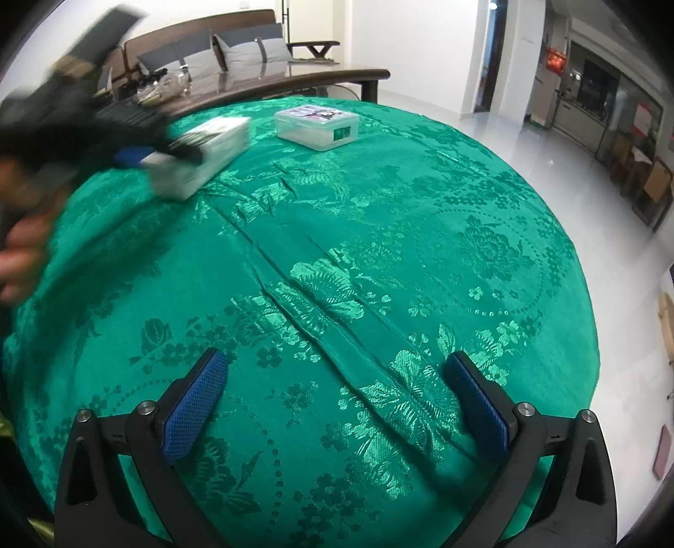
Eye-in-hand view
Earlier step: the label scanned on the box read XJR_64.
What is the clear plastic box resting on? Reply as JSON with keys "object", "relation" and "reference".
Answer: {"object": "clear plastic box", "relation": "on", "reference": "green tablecloth"}
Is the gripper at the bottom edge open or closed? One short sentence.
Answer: The gripper is open.
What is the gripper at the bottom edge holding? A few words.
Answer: Nothing
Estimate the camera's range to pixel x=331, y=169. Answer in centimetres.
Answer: 21.9 centimetres
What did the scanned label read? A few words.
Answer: XJR_64
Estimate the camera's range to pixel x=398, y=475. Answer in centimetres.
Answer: 7.5 centimetres
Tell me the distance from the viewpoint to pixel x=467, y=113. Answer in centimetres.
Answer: 189.5 centimetres
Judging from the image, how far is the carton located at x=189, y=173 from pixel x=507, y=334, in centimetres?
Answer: 24.5 centimetres
